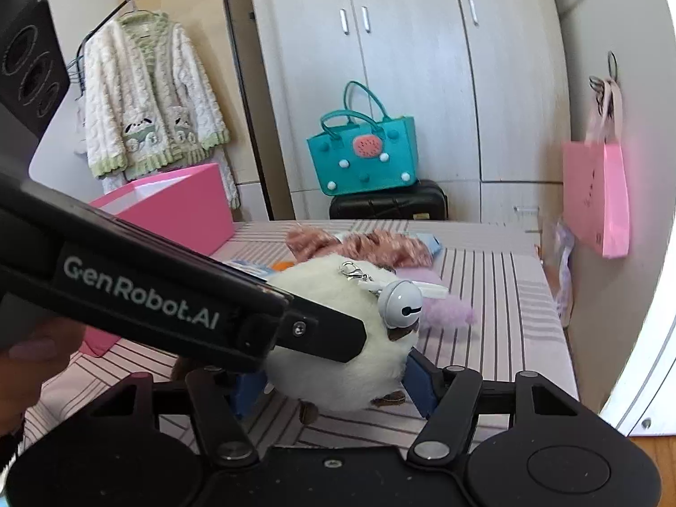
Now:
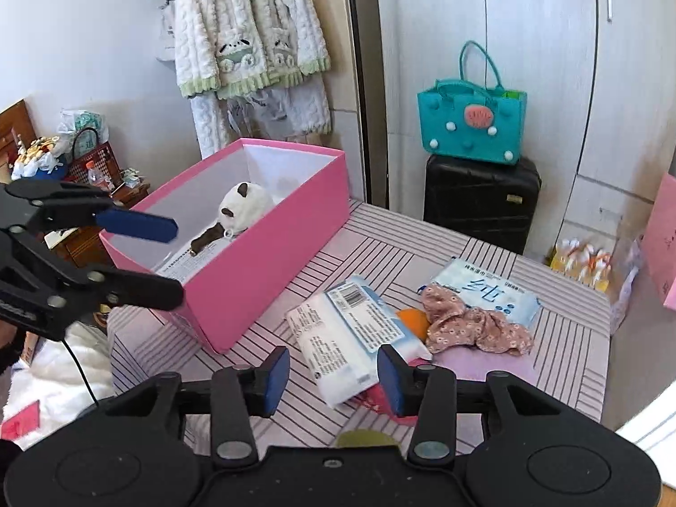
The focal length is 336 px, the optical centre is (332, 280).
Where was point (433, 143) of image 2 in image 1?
[331, 185]
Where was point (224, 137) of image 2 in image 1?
hidden
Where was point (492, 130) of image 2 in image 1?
[384, 156]
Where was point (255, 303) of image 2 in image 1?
hidden
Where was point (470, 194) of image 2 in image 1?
hidden
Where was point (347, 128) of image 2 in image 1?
[254, 199]
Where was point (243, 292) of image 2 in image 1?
hidden
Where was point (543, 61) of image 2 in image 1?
[422, 83]
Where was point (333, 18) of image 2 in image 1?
[229, 93]
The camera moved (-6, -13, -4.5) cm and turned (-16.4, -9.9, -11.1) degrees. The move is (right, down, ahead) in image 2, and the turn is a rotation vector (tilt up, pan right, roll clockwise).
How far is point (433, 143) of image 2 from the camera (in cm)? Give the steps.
Same point in image 1: (331, 185)
Lens distortion: too large to triangulate
Estimated depth ≈ 91.0 cm
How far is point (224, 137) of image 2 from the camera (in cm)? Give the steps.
Same point in image 1: hidden, so can't triangulate
Estimated depth ≈ 106.3 cm
